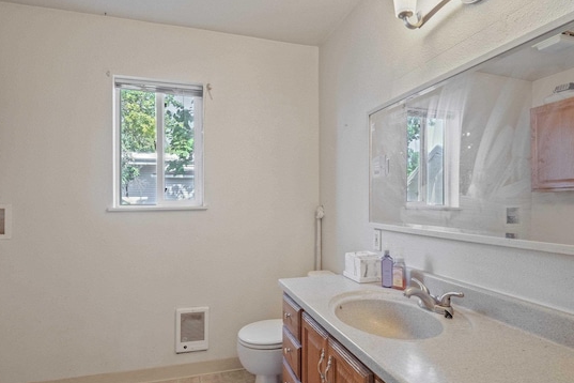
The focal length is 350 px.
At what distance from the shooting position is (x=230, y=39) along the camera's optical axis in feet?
8.47

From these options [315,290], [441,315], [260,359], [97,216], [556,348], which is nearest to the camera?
[556,348]

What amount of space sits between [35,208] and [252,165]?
1.41m

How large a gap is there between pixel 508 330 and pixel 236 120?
6.88 feet

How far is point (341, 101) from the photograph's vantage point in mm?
2367

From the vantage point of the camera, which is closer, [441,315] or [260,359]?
[441,315]

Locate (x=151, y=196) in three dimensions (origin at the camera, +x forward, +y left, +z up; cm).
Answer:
(251, 97, -4)

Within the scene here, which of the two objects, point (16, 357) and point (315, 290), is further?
point (16, 357)

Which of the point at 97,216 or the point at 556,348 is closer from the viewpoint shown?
the point at 556,348

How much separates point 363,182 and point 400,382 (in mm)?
1359

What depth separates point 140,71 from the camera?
2414mm

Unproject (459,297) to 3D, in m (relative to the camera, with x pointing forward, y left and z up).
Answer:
(1.28, -0.65, -0.40)

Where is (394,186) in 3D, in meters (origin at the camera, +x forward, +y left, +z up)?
(1.75, -0.56, 0.02)

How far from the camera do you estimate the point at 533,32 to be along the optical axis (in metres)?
1.05

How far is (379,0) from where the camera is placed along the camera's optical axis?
1.91 metres

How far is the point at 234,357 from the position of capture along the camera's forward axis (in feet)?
8.26

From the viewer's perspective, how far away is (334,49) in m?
2.49

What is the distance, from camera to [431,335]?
4.03 feet

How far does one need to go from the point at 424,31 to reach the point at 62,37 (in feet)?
7.24

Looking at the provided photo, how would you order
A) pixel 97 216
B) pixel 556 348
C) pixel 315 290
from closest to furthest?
pixel 556 348
pixel 315 290
pixel 97 216

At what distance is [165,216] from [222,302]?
0.74 metres

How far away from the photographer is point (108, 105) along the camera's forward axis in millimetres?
2360

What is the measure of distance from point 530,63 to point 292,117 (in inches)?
70.6
